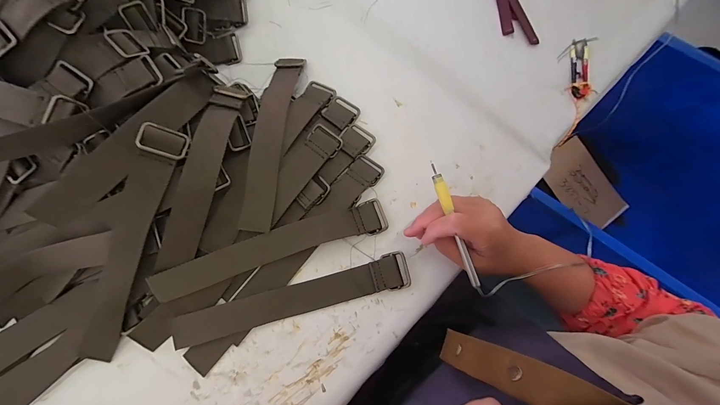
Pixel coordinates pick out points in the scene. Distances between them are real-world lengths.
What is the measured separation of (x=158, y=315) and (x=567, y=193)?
121.4 cm

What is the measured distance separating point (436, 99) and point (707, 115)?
102.4 cm

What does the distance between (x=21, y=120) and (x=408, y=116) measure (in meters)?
0.420

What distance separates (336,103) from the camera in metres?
0.434

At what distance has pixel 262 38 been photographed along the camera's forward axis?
0.476 meters

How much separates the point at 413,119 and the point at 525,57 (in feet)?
0.628

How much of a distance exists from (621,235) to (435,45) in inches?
41.78

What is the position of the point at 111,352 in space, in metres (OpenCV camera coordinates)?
(-0.279, 0.169, 0.350)

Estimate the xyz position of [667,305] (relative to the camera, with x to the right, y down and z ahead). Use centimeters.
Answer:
(32.6, 10.9, 33.1)

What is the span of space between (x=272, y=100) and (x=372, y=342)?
32.3 centimetres

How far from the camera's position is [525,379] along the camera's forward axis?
8.90 inches

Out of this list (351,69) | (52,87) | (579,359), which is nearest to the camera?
(579,359)

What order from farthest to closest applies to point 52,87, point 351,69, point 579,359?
point 351,69 > point 52,87 > point 579,359

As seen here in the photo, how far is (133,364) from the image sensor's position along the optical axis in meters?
0.350

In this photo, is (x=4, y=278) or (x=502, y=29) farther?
(x=502, y=29)

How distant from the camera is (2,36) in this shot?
0.318 metres

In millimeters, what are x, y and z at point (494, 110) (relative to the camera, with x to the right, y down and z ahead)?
(187, -128, 432)

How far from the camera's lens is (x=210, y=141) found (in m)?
0.347

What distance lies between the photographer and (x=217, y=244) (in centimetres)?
35.8

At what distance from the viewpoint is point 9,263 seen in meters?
0.352

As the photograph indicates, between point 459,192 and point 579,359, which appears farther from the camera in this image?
point 459,192

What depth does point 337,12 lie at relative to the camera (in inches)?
18.96
